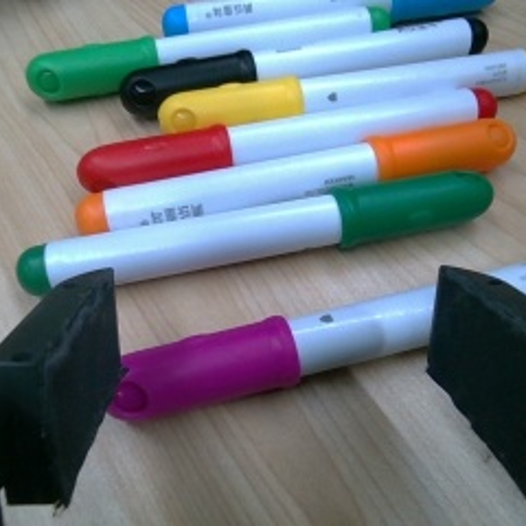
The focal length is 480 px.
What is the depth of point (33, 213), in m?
0.152
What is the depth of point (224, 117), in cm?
15.2
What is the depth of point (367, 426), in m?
0.117
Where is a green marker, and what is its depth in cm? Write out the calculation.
Location: (82, 71)
Opposite edges: (27, 79), (387, 28)
Size in pixels = √((387 - 27)² + (79 - 28)²) = 364 px
Real size ≈ 13.2 cm
Distance = focal length × real size / size in pixels = 480 × 13.2 / 364 = 17.4 cm
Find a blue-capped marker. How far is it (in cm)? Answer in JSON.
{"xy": [187, 25], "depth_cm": 18.0}
